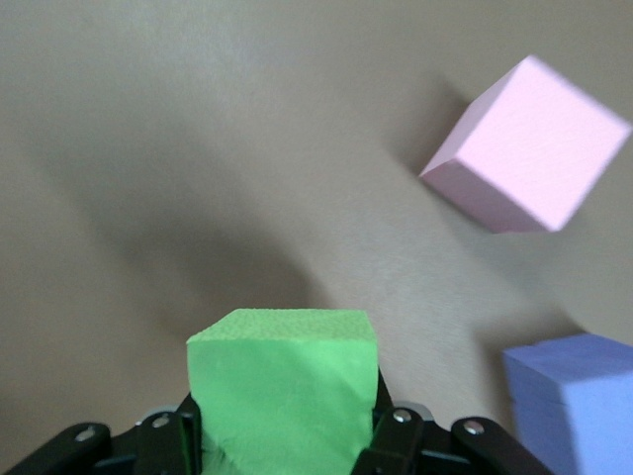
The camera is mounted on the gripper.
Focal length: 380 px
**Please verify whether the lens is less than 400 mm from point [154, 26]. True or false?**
True

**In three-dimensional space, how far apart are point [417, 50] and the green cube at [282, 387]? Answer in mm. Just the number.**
218

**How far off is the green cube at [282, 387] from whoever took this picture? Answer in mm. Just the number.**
118

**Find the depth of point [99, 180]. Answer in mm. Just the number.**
234

